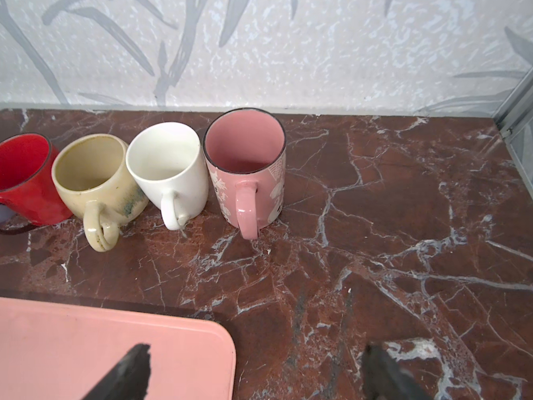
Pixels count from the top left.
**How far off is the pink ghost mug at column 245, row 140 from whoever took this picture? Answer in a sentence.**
I'd say 32.4cm.

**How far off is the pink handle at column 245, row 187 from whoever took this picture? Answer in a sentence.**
I'd say 25.7cm.

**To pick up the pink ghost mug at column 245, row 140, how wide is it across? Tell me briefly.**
7.7cm wide.

